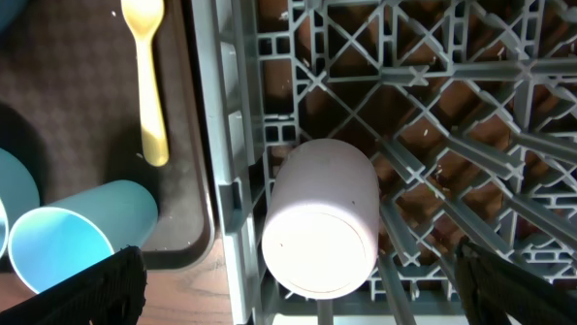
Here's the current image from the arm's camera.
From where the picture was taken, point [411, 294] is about 11.2 inches away.
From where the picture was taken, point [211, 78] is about 6.3 inches away.
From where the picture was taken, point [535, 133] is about 9.0 inches away.
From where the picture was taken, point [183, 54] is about 9.7 inches away.
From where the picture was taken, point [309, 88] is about 9.5 inches away.
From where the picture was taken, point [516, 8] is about 8.5 inches away.
